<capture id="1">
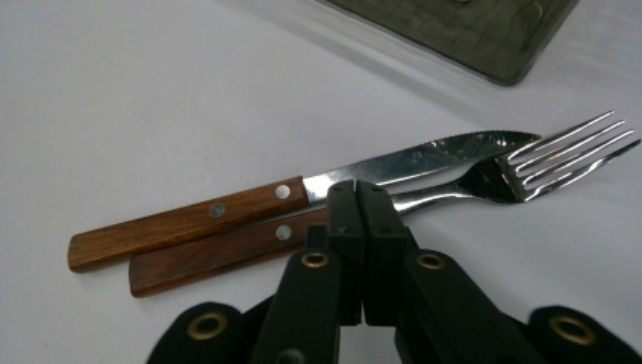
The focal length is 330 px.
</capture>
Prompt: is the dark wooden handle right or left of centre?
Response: left

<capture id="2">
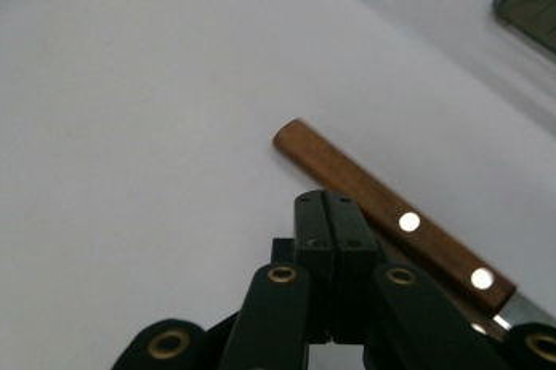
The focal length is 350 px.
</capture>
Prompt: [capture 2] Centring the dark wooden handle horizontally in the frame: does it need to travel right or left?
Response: left

